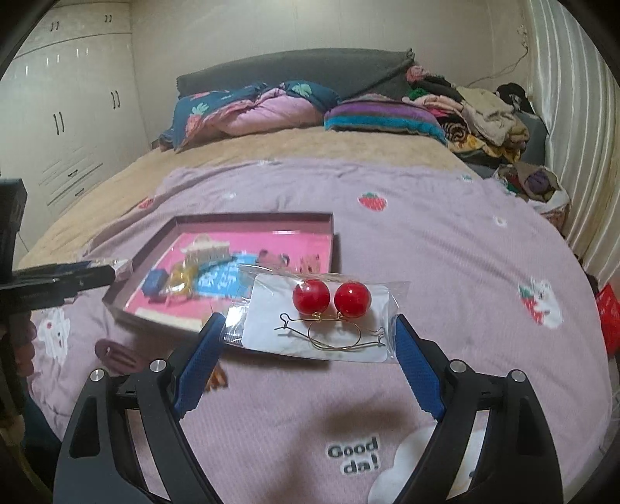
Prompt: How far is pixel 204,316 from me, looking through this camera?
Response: 265 mm.

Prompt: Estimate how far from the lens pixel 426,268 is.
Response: 297 mm.

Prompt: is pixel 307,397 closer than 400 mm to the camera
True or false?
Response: True.

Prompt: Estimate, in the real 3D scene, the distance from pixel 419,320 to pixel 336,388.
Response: 118 mm.

